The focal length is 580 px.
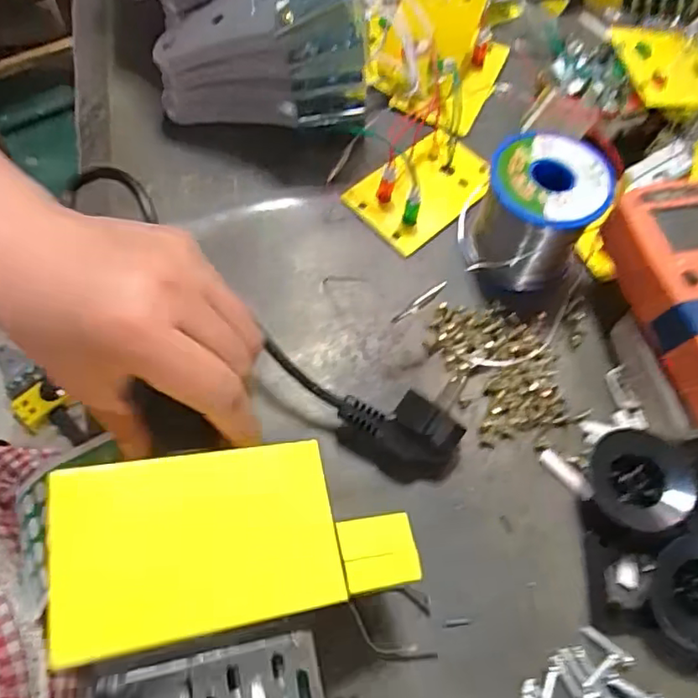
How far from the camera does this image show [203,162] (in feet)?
1.236

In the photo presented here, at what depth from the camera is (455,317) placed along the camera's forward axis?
334 mm

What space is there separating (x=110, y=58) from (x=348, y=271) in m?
0.245

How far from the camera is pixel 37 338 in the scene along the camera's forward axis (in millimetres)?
217

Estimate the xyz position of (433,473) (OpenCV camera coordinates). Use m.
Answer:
(0.043, 0.063, 0.293)

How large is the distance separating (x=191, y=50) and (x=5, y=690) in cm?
34.9

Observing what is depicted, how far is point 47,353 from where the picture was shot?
0.721ft

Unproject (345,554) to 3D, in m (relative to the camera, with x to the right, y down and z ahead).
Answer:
(-0.001, 0.078, 0.219)

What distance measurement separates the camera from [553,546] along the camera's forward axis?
0.282 m

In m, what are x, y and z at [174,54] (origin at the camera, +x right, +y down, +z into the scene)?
(-0.105, -0.178, 0.352)

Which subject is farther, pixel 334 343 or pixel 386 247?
pixel 386 247

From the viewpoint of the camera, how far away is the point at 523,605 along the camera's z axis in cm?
26.9

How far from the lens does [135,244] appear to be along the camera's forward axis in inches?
8.71

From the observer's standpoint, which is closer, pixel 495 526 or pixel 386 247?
pixel 495 526

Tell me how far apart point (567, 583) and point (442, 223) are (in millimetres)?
216

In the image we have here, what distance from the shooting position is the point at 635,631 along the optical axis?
268 mm

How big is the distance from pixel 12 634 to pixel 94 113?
324 millimetres

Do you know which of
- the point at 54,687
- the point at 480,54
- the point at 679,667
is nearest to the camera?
the point at 679,667

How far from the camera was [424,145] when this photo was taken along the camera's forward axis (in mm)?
388

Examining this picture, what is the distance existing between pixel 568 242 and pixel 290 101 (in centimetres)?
18.9

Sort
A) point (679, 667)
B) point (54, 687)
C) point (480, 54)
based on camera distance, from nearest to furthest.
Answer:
point (679, 667) → point (54, 687) → point (480, 54)

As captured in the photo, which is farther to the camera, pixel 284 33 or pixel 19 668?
pixel 284 33

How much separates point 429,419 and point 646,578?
0.129 metres
